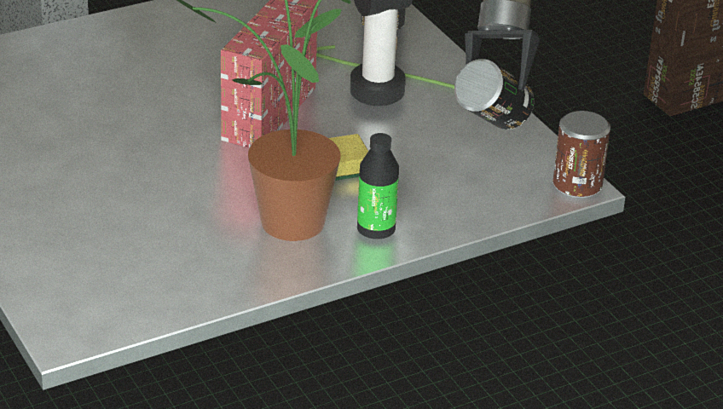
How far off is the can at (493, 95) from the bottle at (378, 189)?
About 0.21m
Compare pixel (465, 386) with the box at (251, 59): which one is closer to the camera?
The box at (251, 59)
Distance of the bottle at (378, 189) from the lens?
About 2.63m
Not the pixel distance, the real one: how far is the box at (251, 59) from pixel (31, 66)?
About 0.45m
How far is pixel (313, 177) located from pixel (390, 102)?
About 0.41m
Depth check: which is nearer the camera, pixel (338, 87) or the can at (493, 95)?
The can at (493, 95)
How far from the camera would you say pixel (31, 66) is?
About 3.03m
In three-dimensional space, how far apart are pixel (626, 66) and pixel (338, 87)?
About 2.05m
